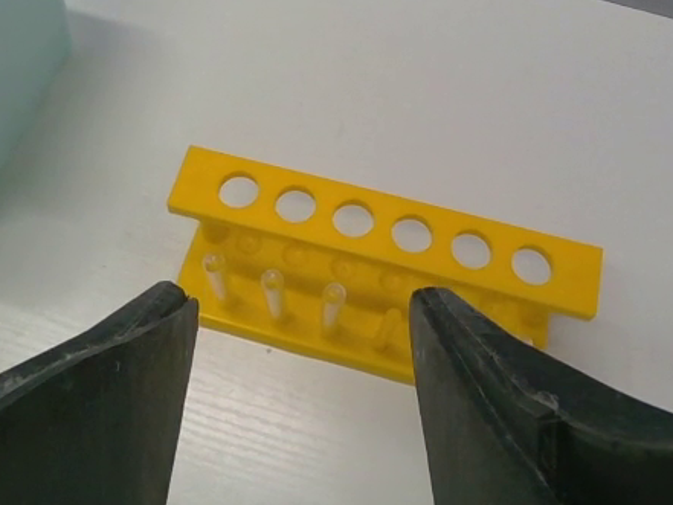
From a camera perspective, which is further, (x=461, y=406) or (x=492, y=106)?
(x=492, y=106)

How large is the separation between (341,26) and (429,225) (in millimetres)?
230

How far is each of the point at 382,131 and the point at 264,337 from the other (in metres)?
0.17

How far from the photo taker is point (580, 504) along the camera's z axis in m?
0.06

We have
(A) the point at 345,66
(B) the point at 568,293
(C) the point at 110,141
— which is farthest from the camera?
(A) the point at 345,66

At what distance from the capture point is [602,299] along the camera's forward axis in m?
0.44

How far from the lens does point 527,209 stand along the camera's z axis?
0.46 metres

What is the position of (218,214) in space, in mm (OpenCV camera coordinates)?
(-62, -20, 346)

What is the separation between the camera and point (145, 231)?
1.428ft

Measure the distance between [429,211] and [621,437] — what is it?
0.29m

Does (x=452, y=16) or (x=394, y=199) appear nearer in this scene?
(x=394, y=199)

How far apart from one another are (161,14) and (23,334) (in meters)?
0.26

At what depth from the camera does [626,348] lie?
1.394ft

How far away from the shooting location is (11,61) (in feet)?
1.31

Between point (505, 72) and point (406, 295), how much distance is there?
0.667 ft

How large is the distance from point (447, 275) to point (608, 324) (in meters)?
0.15

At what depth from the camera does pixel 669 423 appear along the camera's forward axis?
0.08 metres

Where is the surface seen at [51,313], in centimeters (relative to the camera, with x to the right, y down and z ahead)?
(-18.1, 3.8, 41.2)

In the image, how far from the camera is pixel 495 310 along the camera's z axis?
1.364 ft

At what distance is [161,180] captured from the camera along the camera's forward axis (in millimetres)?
450

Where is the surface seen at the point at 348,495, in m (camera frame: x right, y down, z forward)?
(0.007, 0.138, 0.384)

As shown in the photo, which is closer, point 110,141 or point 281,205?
point 281,205

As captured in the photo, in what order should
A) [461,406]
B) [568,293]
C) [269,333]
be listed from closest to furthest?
[461,406] < [568,293] < [269,333]
